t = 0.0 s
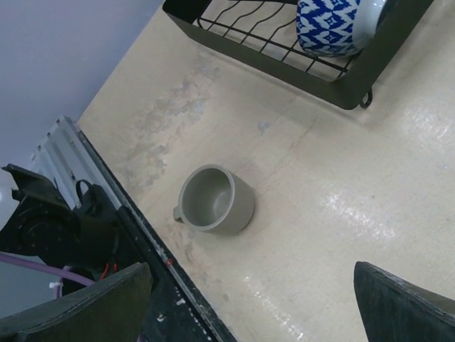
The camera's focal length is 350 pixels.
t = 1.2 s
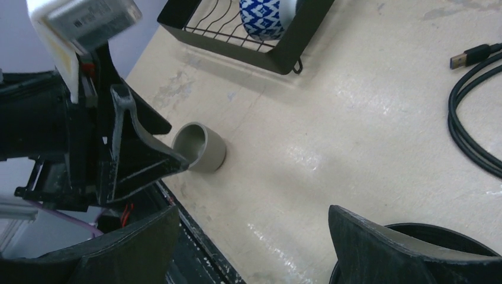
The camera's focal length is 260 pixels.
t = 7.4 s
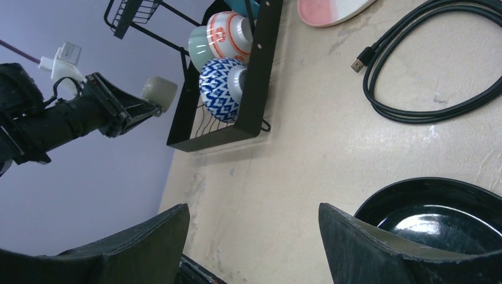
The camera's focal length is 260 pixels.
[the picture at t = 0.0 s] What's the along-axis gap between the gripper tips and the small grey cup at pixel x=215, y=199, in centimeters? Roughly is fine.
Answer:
Approximately 19 cm
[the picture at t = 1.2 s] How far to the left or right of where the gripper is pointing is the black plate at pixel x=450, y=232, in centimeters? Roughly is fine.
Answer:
16 cm right
